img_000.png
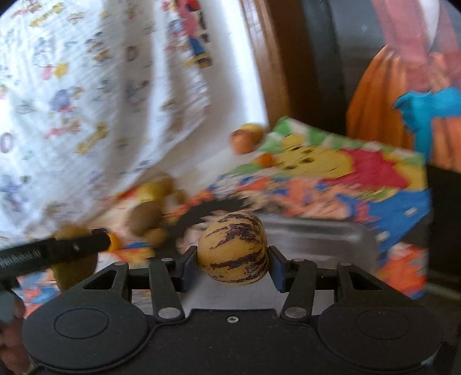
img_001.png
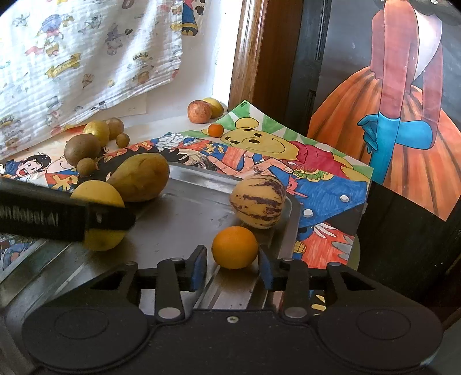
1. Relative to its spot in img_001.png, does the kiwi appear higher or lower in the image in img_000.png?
lower
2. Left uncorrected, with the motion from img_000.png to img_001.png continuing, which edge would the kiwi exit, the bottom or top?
top
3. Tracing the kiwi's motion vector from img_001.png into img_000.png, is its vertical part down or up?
down
